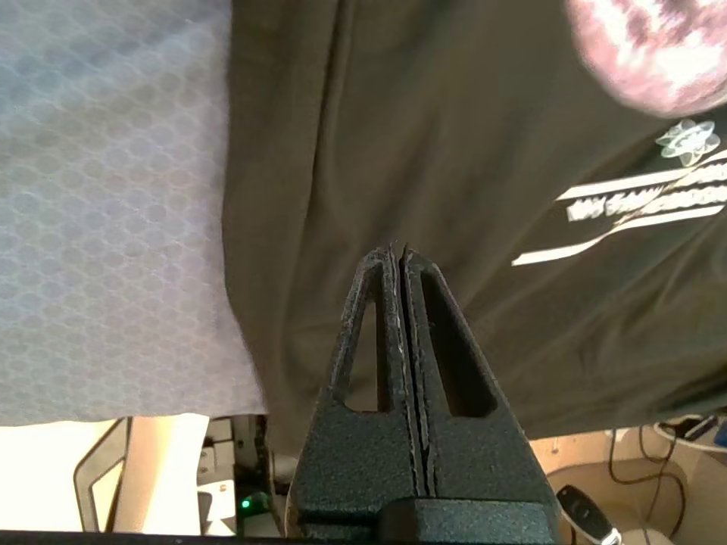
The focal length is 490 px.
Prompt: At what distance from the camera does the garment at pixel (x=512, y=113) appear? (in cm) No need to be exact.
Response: 18

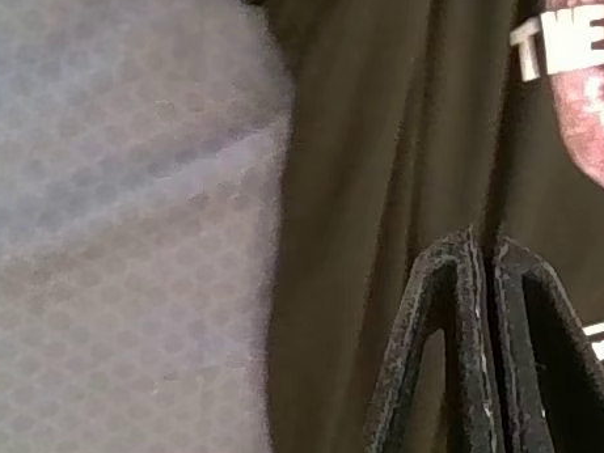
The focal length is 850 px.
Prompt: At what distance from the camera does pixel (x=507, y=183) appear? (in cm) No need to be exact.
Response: 26

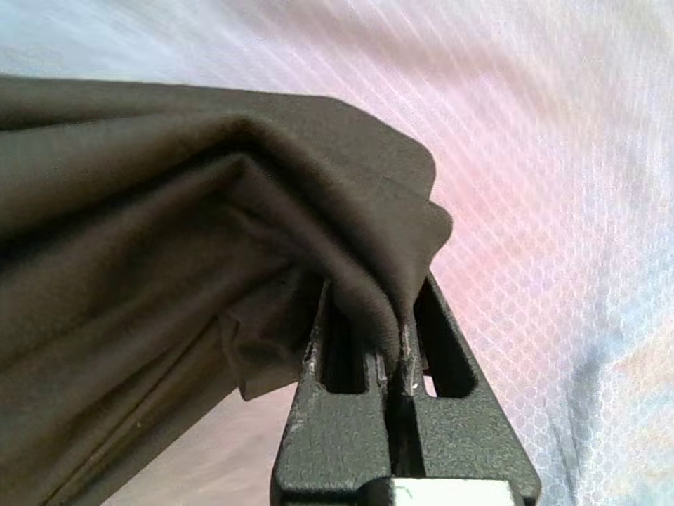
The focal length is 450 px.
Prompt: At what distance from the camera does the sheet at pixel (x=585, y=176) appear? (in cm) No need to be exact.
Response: 24

